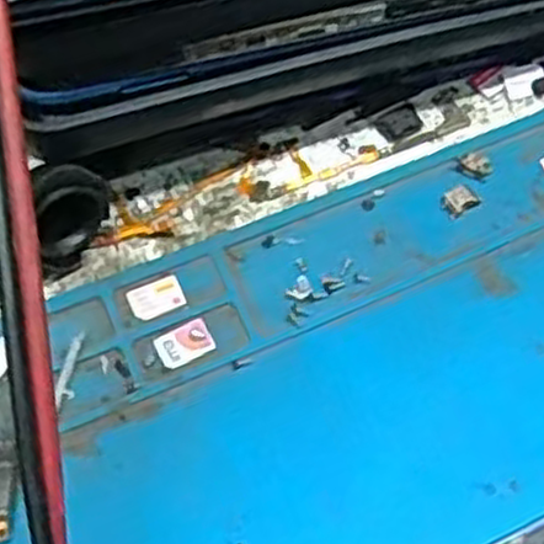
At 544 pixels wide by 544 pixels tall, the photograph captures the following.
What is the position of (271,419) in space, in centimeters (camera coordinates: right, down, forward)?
(0.0, 3.2, 20.8)

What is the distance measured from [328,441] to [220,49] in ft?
0.30

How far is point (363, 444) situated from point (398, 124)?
9.1 cm

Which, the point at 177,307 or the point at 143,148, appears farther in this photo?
the point at 143,148

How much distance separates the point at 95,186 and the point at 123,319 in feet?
0.11

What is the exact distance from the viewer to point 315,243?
0.23m

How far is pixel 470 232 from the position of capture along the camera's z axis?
231 millimetres

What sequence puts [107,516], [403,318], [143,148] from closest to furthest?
[107,516]
[403,318]
[143,148]

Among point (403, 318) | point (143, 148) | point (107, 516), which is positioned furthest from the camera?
point (143, 148)

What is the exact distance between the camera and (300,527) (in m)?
0.20

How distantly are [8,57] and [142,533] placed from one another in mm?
100

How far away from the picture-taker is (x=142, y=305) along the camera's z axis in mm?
225

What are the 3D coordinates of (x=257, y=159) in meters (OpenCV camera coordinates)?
(-0.004, -0.030, 0.248)

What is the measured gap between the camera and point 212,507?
0.656ft

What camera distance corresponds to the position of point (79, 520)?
19.9 cm

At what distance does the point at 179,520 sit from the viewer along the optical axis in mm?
199

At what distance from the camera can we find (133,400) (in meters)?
0.21

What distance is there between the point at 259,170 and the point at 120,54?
0.181 ft

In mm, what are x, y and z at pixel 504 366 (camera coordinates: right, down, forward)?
(54, 22, 213)

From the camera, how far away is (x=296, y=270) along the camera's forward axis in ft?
0.75

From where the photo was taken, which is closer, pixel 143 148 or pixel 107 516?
pixel 107 516

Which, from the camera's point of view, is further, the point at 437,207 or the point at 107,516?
the point at 437,207
